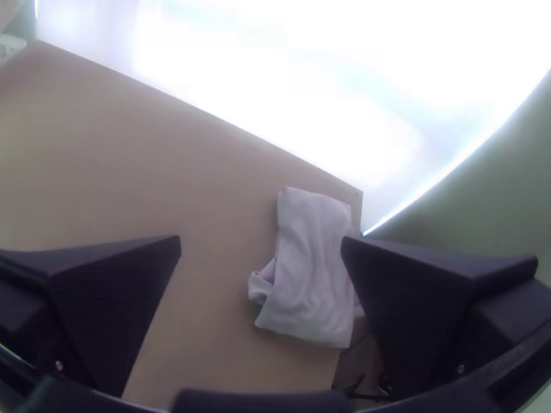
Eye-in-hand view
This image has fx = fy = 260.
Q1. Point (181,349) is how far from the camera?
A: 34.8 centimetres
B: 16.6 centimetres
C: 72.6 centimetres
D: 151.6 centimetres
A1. A

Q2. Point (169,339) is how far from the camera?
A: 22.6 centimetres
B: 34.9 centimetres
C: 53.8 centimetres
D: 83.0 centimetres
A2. B

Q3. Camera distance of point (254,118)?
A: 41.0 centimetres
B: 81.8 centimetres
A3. B

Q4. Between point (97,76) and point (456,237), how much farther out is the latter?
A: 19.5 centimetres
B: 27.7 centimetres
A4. B

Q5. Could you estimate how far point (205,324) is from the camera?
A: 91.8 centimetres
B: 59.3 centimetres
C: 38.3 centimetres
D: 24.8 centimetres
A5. C

